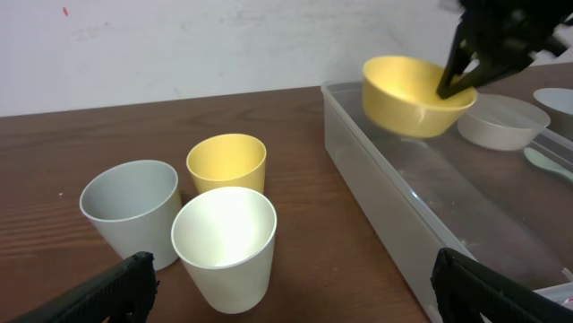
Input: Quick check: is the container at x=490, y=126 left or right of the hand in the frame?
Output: right
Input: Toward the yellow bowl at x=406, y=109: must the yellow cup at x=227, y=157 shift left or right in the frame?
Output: right
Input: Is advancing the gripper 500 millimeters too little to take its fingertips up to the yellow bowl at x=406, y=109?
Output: no
